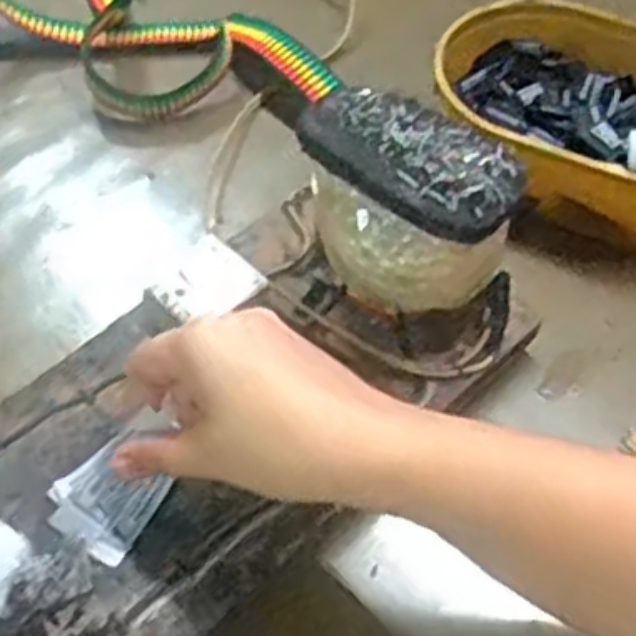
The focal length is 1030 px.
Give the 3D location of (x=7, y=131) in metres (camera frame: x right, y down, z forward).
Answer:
(-0.190, -0.114, 0.631)

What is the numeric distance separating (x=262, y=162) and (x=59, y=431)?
222 mm

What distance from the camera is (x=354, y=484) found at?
1.200 ft

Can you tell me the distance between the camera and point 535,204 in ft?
1.84

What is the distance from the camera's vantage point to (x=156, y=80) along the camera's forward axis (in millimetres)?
646

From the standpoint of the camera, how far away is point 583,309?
536mm

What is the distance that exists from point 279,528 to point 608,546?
0.14 m

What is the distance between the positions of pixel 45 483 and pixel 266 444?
0.12m

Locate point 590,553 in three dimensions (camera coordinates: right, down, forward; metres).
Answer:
(0.093, 0.081, 0.350)

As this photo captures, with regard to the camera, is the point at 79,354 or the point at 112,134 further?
the point at 112,134

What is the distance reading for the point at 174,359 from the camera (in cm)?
38.9

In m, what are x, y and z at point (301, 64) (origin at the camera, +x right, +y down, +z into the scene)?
(-0.010, -0.152, 0.618)

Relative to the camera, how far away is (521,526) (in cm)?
35.5

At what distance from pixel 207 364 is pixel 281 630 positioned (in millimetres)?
114

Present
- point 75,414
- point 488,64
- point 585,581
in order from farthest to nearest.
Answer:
1. point 488,64
2. point 75,414
3. point 585,581

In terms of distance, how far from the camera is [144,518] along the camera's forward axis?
425 millimetres

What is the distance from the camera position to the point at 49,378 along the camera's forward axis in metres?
0.48

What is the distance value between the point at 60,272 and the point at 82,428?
0.13 m

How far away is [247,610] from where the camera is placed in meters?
0.41

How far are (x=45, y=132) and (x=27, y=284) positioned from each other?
122 millimetres

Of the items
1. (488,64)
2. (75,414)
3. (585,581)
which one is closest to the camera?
(585,581)
